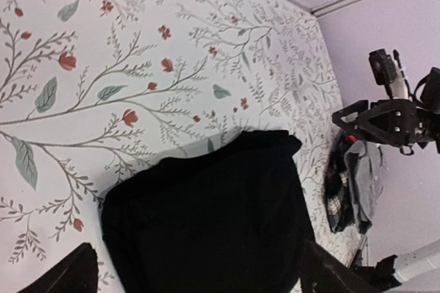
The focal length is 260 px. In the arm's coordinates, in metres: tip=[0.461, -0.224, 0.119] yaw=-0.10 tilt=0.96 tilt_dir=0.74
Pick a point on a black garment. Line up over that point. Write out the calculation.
Black garment: pixel (208, 230)
Where the gripper would land: (86, 218)
Error right in the image ≈ 0.123 m
Error up in the image ≈ -0.020 m
Image right, in the arm's axes = (cos(yaw), sin(yaw)) = (cos(-0.10), sin(-0.10)) = (0.995, -0.100)
Image up, in the arm's axes = (-sin(yaw), cos(yaw)) = (0.100, 0.995)
Move = error right × image right + error up × image up = 0.123 × (0.995, -0.100) + (-0.020) × (0.100, 0.995) = (0.120, -0.032) m
Target = tip + move = (0.461, -0.224) + (0.120, -0.032) = (0.581, -0.256) m
Length of the move = √(0.120² + (-0.032)²) = 0.124 m
Lined up already (within 0.02 m)? 0.124 ≥ 0.02, so no
